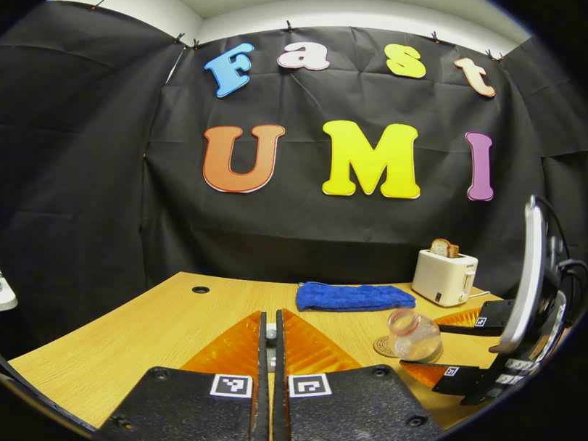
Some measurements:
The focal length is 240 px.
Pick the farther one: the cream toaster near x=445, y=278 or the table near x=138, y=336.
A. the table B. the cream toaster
B

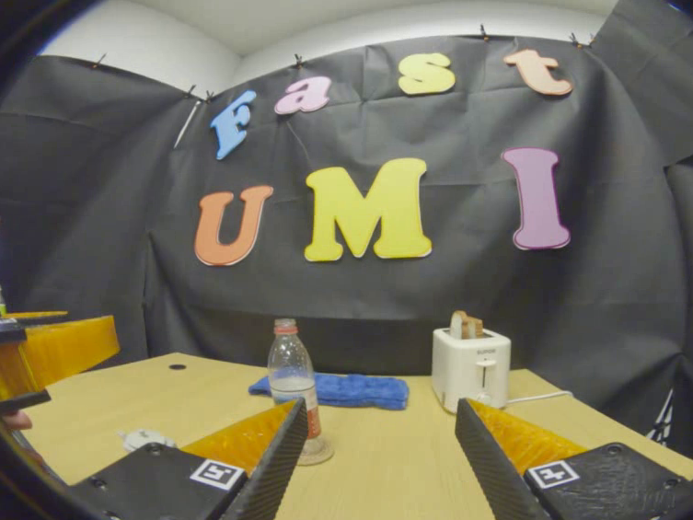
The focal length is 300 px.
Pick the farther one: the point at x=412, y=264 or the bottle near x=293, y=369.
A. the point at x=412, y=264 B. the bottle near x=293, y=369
A

